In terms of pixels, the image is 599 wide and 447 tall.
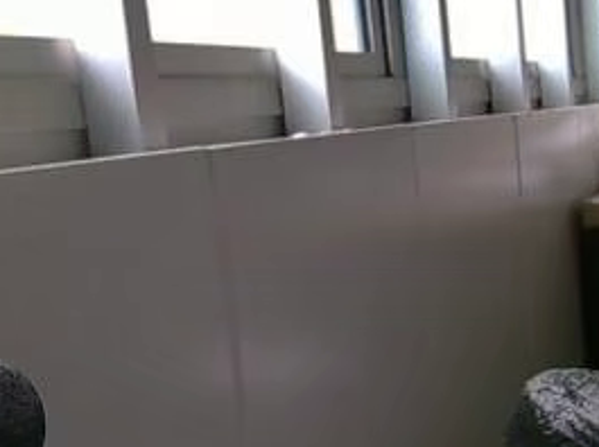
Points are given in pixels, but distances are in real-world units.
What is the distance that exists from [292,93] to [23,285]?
318 mm

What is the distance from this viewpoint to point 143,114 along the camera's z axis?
38.9 cm

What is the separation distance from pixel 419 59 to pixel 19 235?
525mm

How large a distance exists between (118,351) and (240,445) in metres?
0.082

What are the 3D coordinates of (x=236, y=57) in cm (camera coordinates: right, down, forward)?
(-3.6, -9.1, 51.6)

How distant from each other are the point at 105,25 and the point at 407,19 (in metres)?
0.393

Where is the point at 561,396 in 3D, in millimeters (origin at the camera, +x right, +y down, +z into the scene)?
(26, 18, 95)

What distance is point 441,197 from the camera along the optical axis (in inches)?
21.15

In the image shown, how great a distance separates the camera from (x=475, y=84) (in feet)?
2.827

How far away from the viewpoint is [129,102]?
0.387 m

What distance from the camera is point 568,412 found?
92mm

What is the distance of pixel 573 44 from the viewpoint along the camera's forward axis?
3.558 feet

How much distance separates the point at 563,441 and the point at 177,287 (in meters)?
0.236

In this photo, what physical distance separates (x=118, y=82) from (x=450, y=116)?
1.275 feet

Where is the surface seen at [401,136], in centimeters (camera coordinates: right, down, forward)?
(5.2, -4.4, 49.2)

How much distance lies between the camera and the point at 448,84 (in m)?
0.730

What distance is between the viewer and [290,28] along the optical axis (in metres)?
0.546

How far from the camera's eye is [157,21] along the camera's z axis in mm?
476
